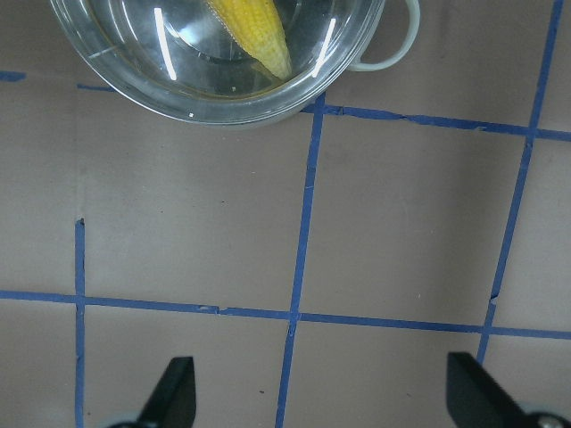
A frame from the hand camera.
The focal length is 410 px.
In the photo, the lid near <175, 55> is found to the left of the gripper.
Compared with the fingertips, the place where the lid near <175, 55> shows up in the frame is higher.
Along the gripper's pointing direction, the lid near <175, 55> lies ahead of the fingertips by 10in.
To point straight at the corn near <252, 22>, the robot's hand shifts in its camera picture up.
